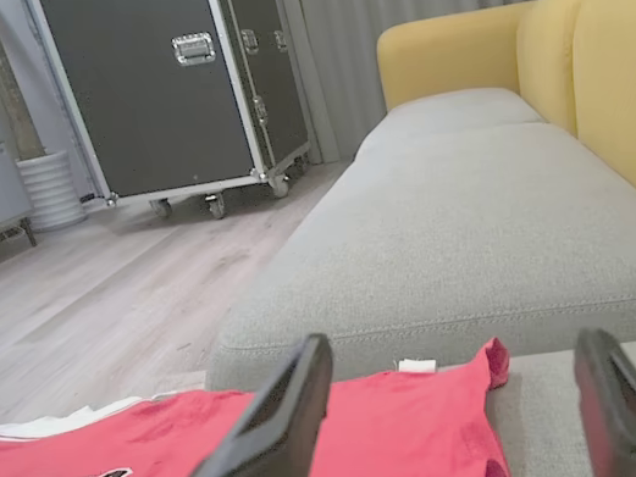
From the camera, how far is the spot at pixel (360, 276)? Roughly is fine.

66 centimeters

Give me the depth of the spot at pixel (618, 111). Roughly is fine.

102 centimeters

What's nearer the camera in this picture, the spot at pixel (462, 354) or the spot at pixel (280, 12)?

the spot at pixel (462, 354)

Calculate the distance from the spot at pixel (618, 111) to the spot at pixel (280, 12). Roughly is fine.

271 centimeters

